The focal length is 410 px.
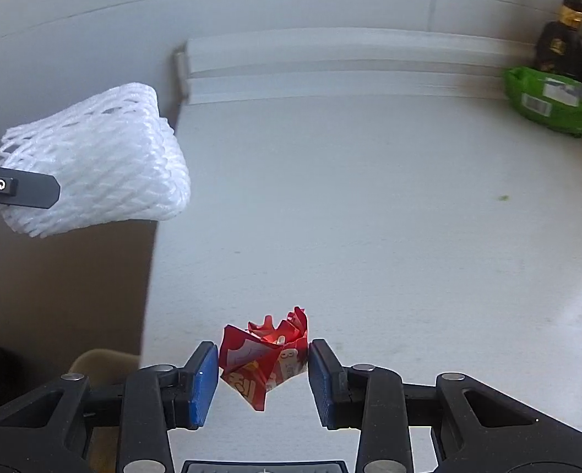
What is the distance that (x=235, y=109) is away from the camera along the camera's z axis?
14.80 inches

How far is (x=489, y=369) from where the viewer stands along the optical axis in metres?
0.201

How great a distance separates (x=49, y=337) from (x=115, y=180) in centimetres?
72.1

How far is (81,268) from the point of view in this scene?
593 mm

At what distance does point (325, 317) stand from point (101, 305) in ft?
1.875

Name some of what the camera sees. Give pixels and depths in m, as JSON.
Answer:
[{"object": "crumpled red wrapper", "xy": [266, 358], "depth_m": 0.128}, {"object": "green packet", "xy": [552, 99], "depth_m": 0.332}, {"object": "white counter", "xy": [376, 201], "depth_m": 0.289}]

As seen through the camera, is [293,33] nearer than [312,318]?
No

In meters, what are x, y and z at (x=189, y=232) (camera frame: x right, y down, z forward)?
(-0.068, -0.003, 0.270)

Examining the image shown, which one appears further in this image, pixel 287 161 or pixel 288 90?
pixel 288 90

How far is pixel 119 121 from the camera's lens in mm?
198

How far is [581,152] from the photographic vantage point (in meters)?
0.345

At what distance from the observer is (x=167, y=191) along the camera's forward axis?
0.217 metres

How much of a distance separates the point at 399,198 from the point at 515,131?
18.2cm

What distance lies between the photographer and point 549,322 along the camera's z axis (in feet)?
0.721

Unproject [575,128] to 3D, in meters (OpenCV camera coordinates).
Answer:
(0.298, -0.115, 0.345)

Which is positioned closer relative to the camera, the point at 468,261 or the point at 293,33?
the point at 468,261

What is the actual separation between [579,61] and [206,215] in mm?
400

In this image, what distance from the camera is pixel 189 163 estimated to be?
1.050 feet
